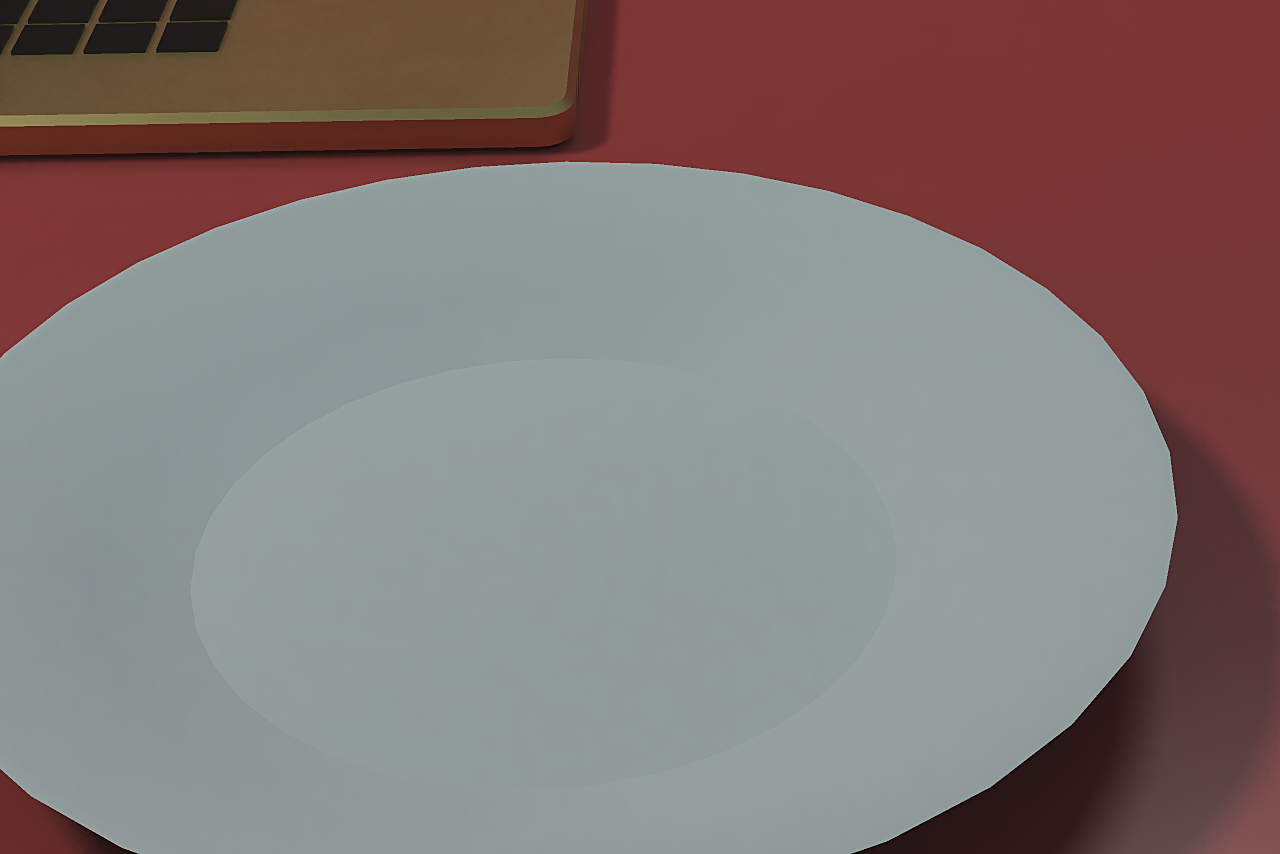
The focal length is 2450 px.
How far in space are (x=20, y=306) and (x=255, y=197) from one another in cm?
6.7

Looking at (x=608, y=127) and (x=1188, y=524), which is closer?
(x=1188, y=524)

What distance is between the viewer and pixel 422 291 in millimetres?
531

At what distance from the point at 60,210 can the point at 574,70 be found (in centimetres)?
13.2

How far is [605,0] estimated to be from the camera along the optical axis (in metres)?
0.680

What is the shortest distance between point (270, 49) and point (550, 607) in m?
0.237

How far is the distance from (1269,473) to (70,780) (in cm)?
24.1

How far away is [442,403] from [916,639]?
0.405 ft

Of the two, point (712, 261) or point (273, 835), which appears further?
point (712, 261)

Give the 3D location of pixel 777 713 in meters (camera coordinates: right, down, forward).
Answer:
(0.024, 0.050, 0.425)

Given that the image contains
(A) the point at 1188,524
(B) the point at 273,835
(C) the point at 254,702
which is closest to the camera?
(B) the point at 273,835

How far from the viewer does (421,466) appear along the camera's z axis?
0.490m

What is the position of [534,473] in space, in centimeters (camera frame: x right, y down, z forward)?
(-2.1, 0.9, 48.7)

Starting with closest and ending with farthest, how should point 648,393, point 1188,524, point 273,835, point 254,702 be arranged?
point 273,835 < point 254,702 < point 1188,524 < point 648,393

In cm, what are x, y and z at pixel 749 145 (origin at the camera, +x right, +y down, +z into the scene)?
(2.7, -7.0, 60.7)

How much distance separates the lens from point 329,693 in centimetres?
43.3

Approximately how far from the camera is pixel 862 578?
45.6cm

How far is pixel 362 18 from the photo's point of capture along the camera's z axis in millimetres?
646

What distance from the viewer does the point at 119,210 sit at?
589 mm

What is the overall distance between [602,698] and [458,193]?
6.12 inches

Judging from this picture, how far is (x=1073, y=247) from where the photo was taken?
56.1cm

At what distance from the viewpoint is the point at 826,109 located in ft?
2.039

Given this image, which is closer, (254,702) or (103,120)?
(254,702)
